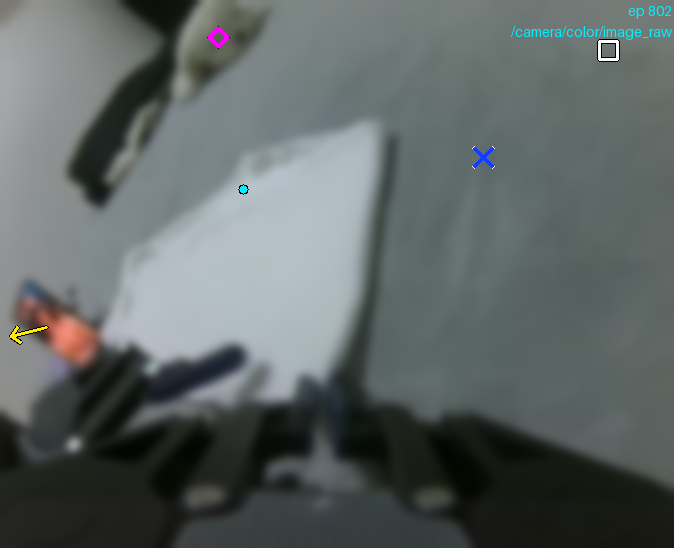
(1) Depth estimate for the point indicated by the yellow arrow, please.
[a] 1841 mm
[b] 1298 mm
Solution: [b]
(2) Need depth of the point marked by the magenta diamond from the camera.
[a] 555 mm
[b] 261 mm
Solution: [a]
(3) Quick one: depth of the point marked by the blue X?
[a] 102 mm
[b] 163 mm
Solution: [b]
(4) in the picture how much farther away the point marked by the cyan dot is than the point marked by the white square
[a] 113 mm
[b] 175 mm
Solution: [b]
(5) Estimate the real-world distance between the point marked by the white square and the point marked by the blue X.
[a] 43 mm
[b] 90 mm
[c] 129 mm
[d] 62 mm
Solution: [b]
